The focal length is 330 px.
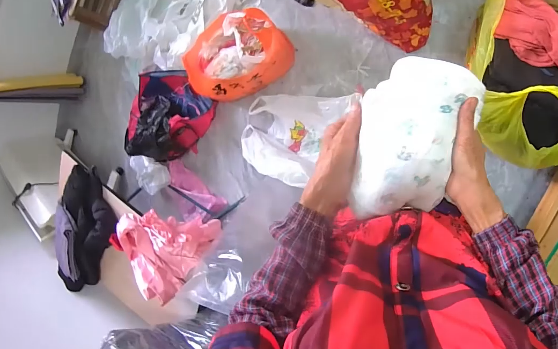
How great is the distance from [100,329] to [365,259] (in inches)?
50.26

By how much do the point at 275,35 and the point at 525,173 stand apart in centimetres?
102.7

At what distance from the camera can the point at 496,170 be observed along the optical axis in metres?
1.000

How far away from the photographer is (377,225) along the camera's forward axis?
0.361 meters

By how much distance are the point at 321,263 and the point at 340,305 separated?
124mm

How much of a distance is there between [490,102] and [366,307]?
0.558m

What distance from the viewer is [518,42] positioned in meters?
0.557

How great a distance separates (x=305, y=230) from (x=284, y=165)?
0.754m

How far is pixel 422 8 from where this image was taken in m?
0.859

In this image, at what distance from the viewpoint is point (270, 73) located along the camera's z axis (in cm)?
116.1

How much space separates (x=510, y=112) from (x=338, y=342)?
2.007ft

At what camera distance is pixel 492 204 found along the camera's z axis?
31.8 centimetres

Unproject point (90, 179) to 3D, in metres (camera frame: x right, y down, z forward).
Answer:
(-0.686, -0.001, 1.058)

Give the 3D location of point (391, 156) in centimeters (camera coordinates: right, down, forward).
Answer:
(12.4, -2.1, 35.4)

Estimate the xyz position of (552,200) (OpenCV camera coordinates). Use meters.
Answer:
(0.782, 0.054, 0.718)

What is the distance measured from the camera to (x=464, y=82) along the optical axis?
1.087ft

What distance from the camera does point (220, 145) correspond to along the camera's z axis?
141.4cm

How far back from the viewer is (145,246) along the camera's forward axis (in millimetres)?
954
